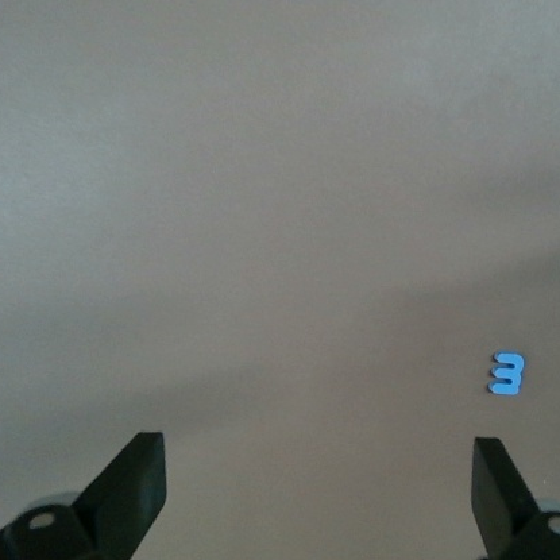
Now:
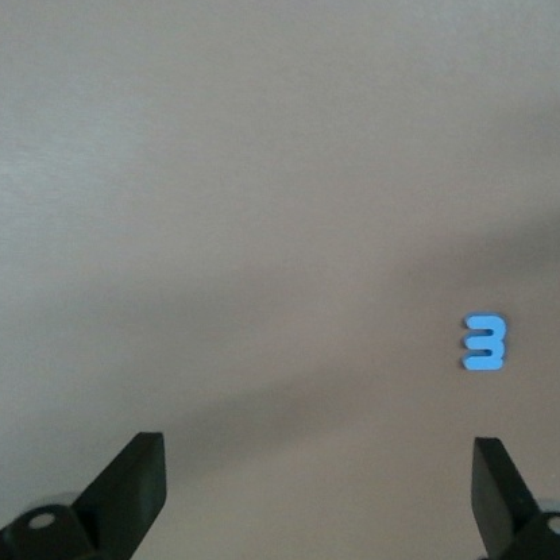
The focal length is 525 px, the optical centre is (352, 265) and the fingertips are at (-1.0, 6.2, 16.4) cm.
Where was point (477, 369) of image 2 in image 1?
[499, 392]
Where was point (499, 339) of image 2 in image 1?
[519, 370]
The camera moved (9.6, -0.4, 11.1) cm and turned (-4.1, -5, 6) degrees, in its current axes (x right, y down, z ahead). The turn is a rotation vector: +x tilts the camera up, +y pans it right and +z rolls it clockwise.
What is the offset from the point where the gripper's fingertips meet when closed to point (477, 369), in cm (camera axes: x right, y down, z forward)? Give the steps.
Match in image 1: (499, 392)
Lens distortion: small
With the camera's turn undone = (499, 392) rotated by (4.1, 5, -6) degrees = (558, 337)
Parallax in x = 558 - 477 = 81 px
Pixels from centre = 558 - 352 = 206 px
Depth = (focal length * move right - pixels from centre * move ahead) / parallax = (525 * 9.6 - 206 * 11.1) / 81 = (5040 - 2286.6) / 81 = 2753.4 / 81 = 34.0 cm
Right of the camera = (x - centre x) * depth / focal length = (477 - 352) * 34.0 / 525 = 8.1 cm
Down from the camera = (y - centre y) * depth / focal length = (369 - 265) * 34.0 / 525 = 6.7 cm
From the fingertips = (right, down, depth) - fingertips = (8.1, 6.7, 34.0) - (-1.0, 6.2, 16.4) = (9.1, 0.5, 17.6) cm
Between the fingers? no
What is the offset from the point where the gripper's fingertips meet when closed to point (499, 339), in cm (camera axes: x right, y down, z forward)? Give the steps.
Match in image 1: (519, 370)
Lens distortion: small
With the camera's turn undone = (519, 370) rotated by (4.1, 5, -6) degrees = (577, 314)
Parallax in x = 577 - 499 = 78 px
Pixels from centre = 577 - 352 = 225 px
Depth = (focal length * move right - pixels from centre * move ahead) / parallax = (525 * 9.6 - 225 * 11.1) / 78 = (5040 - 2497.5) / 78 = 2542.5 / 78 = 32.6 cm
Right of the camera = (x - centre x) * depth / focal length = (499 - 352) * 32.6 / 525 = 9.1 cm
Down from the camera = (y - centre y) * depth / focal length = (339 - 265) * 32.6 / 525 = 4.6 cm
From the fingertips = (right, down, depth) - fingertips = (9.1, 4.6, 32.6) - (-1.0, 6.2, 16.4) = (10.1, -1.6, 16.2) cm
Between the fingers? no
